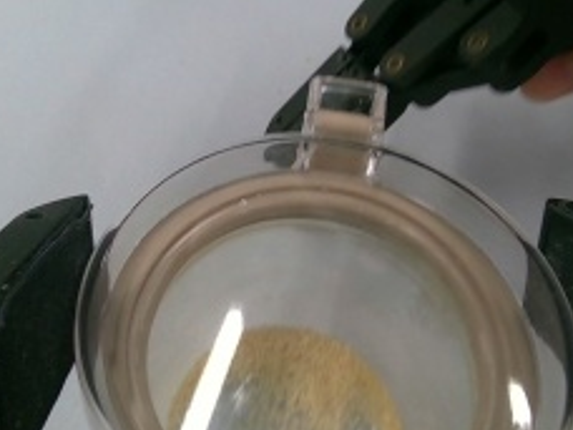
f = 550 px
From where the camera is, is pixel x=71, y=86 the more distant one compared to pixel x=378, y=94?
=> yes
distance from camera to pixel x=31, y=16?
=> Roughly 0.280 meters from the viewpoint.
Find the depth of pixel x=16, y=162.
=> That's 0.228 meters.
Camera distance of pixel x=539, y=6?
=> About 0.122 meters from the camera.
So how far away from us is pixel x=184, y=61 in this picture?
=> The camera is 0.268 meters from pixel x=184, y=61.
Distance, pixel x=184, y=61 to pixel x=71, y=86?
=> Approximately 0.056 meters.
Looking at this photo, what's the depth of pixel x=119, y=328?
=> I'd say 0.088 meters.
